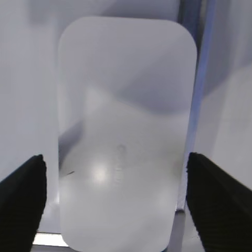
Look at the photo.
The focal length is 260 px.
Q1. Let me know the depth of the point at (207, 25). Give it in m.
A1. 0.141m

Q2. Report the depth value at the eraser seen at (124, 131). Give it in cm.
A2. 12.5cm

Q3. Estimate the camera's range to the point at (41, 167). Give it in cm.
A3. 11.1cm

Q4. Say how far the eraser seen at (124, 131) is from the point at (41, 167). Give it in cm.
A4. 4.1cm

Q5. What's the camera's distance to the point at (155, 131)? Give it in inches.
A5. 4.9in

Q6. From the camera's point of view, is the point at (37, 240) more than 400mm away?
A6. no

